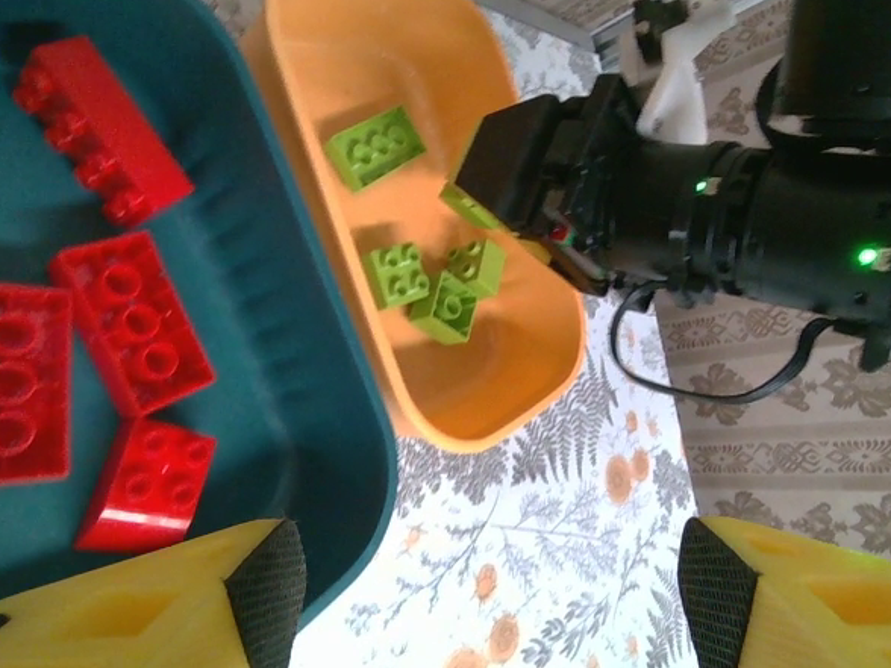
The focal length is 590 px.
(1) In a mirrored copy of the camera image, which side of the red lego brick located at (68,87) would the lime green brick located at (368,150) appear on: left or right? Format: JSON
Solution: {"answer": "left"}
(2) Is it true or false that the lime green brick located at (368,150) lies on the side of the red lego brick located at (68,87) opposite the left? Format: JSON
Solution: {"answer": "true"}
